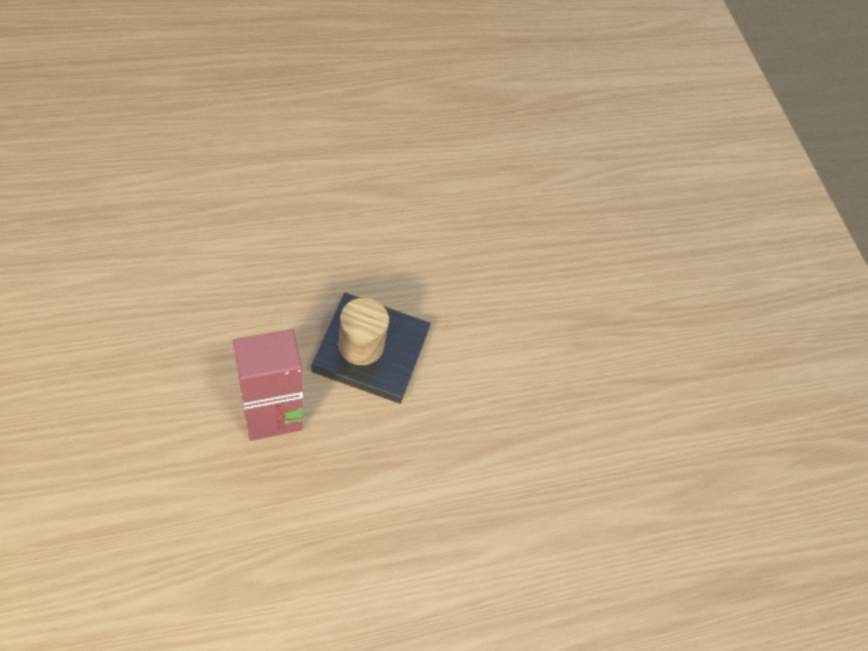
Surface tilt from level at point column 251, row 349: 0°
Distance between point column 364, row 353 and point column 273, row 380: 87 mm
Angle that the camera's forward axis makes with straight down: 30°
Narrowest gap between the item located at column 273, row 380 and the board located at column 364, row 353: 19 mm
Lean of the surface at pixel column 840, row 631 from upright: 90°
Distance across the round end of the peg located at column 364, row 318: 29 mm
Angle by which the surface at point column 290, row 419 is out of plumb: 0°
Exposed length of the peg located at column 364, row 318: 34 mm
